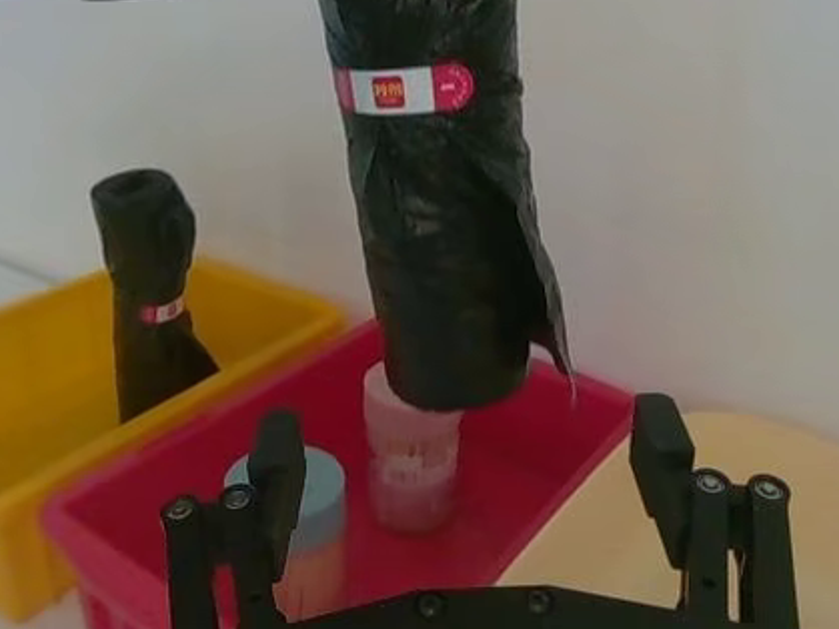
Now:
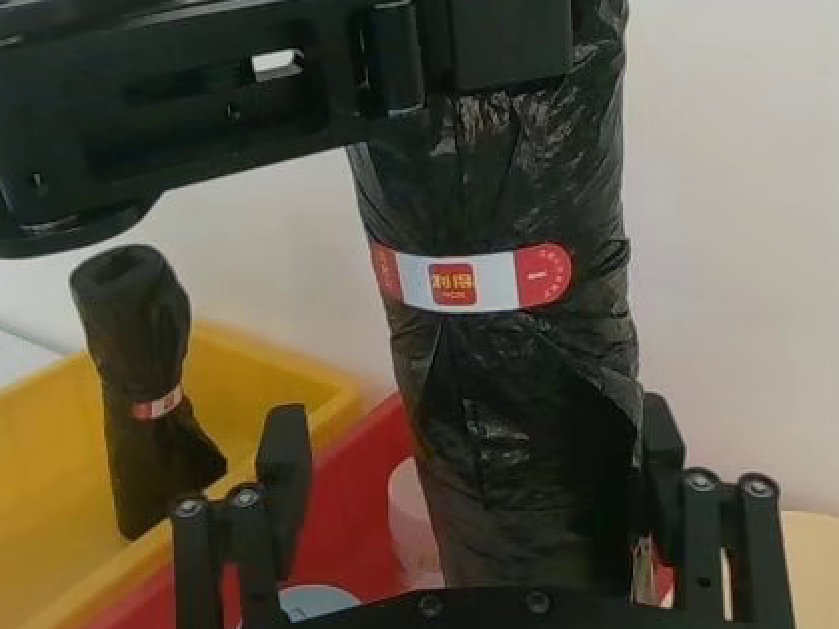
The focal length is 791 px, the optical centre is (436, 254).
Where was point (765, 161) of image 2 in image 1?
[698, 104]
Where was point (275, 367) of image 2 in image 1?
[266, 294]
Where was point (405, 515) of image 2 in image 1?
[376, 401]
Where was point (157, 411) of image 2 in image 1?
[161, 317]
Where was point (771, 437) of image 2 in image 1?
[701, 353]
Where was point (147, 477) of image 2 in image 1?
[148, 377]
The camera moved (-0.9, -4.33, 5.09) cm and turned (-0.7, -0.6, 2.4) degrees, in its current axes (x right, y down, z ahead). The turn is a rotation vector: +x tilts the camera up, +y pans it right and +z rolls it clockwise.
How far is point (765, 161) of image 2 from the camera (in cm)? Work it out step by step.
Match in image 1: (698, 104)
Lens distortion: small
With the camera's turn undone = (698, 104) rotated by (0.7, 0.6, -2.4) degrees = (701, 82)
Shift in y = 82 - 161 = -79 px
Pixels from centre = 82 - 254 = -172 px
Depth = (focal length × move down - pixels from centre × move ahead) / shift = (791 × (-4.33) - (-172) × 5.09) / (-79) = (-3425.03 - (-875.48)) / (-79) = -2549.55 / (-79) = 32.3 cm
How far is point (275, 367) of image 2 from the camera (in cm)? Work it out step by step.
Match in image 1: (266, 294)
Lens distortion: small
With the camera's turn undone = (266, 294) rotated by (0.7, 0.6, -2.4) degrees = (276, 291)
Shift in y = 291 - 367 = -76 px
Pixels from centre = 291 - 254 = 37 px
Depth = (focal length × move down - pixels from centre × move ahead) / shift = (791 × (-4.33) - 37 × 5.09) / (-76) = (-3425.03 - 188.33) / (-76) = -3613.36 / (-76) = 47.5 cm
